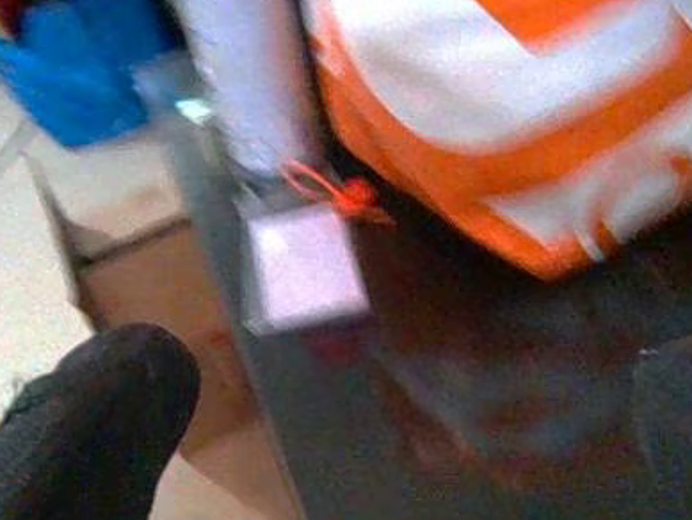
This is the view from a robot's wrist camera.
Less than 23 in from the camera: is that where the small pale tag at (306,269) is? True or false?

true

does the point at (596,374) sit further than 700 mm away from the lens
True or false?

false

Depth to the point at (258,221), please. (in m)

0.409 m

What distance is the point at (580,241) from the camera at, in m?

0.346 m

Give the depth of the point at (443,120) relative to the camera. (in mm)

316 mm

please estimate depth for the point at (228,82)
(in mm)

405 mm

